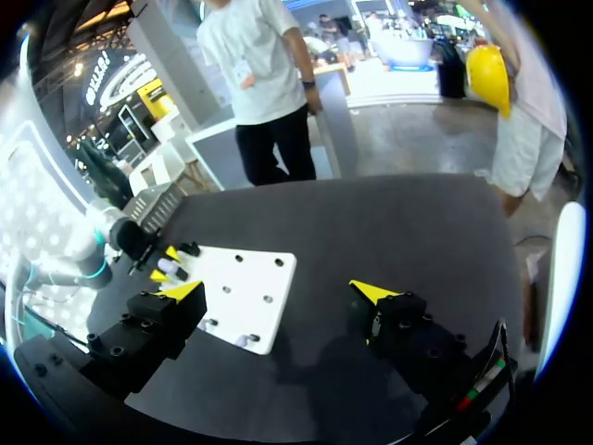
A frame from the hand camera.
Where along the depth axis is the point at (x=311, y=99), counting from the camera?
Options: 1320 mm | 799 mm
799 mm
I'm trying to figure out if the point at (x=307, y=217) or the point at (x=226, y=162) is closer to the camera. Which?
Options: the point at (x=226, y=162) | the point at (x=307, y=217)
the point at (x=307, y=217)
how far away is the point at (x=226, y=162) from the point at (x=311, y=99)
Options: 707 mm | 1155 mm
1155 mm
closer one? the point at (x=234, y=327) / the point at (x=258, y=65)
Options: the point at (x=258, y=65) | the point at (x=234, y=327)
the point at (x=234, y=327)
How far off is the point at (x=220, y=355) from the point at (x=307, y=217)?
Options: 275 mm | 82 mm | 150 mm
275 mm
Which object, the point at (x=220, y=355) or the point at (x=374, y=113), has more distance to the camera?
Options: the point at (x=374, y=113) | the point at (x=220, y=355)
the point at (x=374, y=113)
